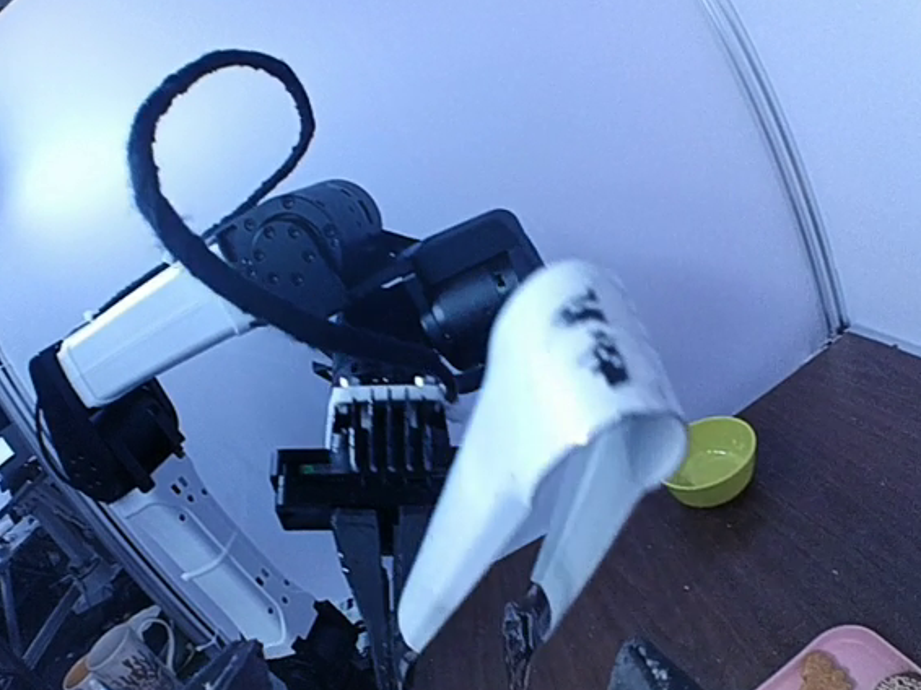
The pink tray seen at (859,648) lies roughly 40 cm from the fingertips.
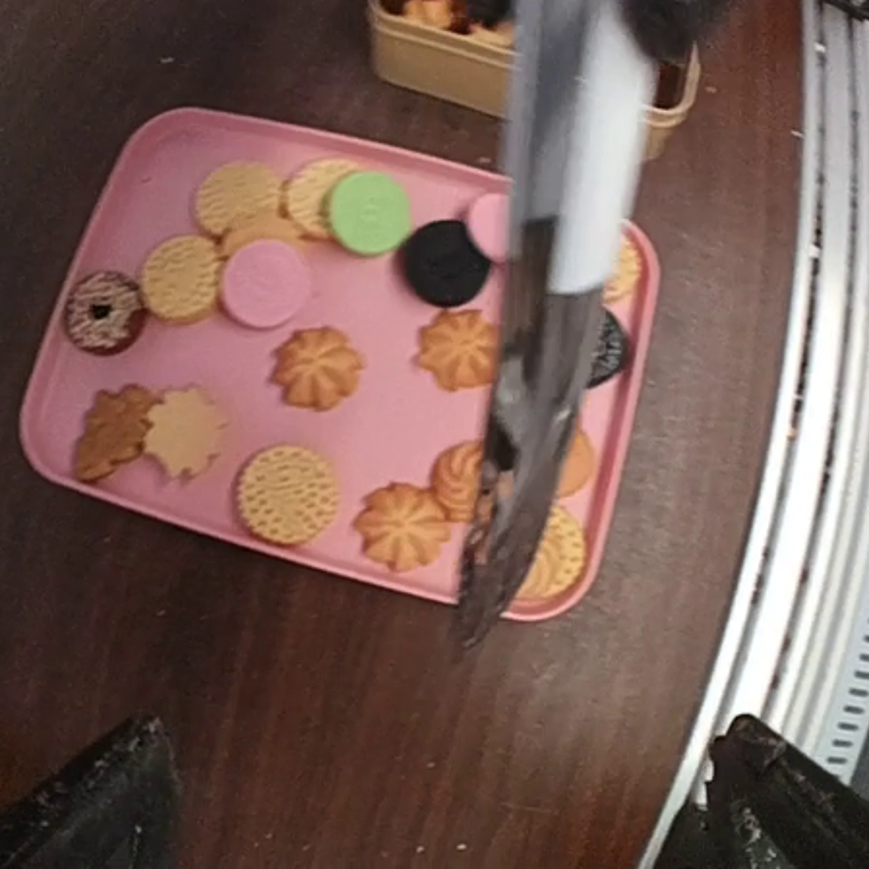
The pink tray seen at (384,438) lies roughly 23 cm from the fingertips.
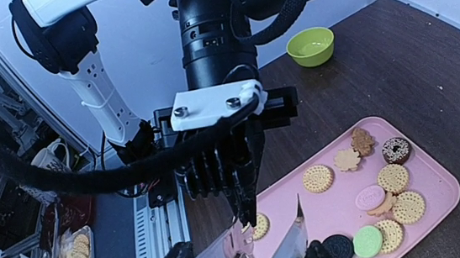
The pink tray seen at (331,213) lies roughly 34 cm from the fingertips.
